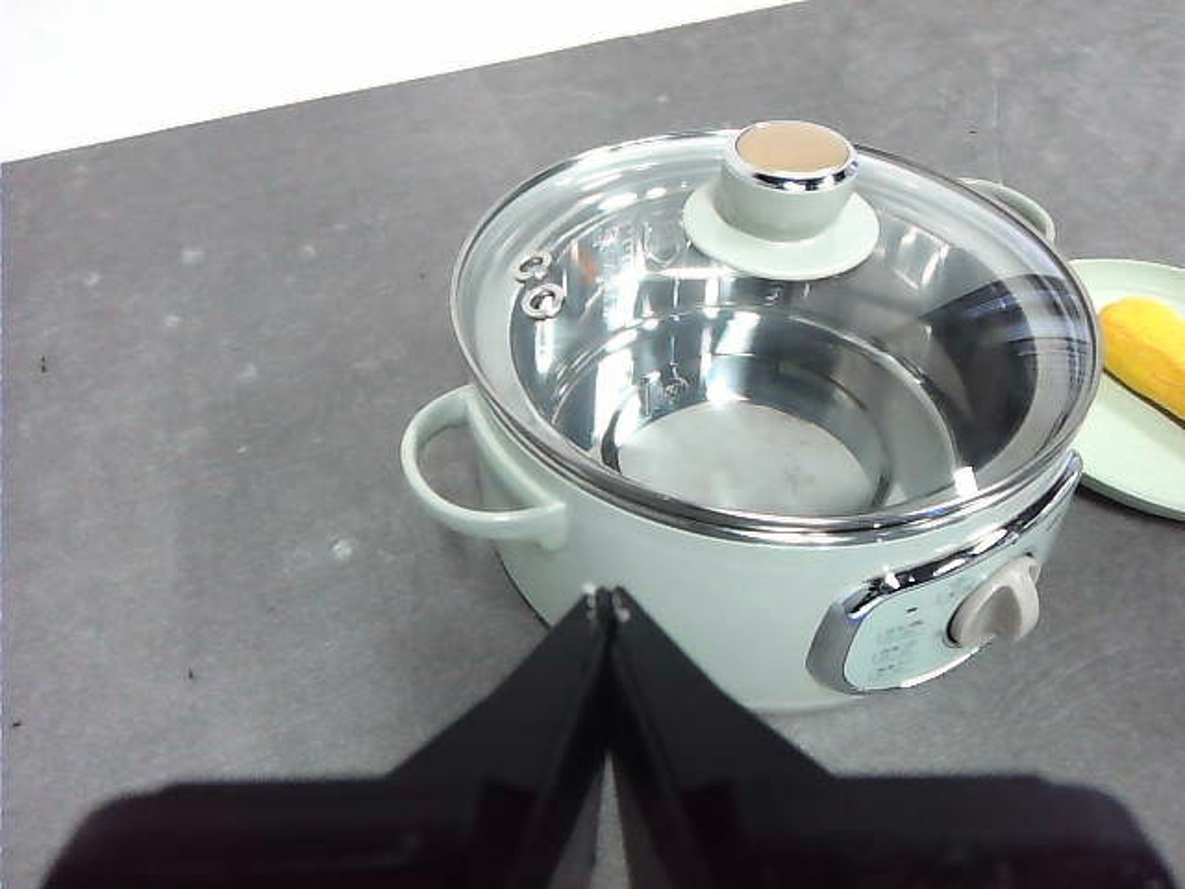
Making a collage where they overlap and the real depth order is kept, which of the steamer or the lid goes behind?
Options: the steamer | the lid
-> the lid
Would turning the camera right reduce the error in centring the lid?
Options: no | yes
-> yes
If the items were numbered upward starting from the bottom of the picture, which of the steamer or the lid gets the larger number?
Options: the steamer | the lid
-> the lid
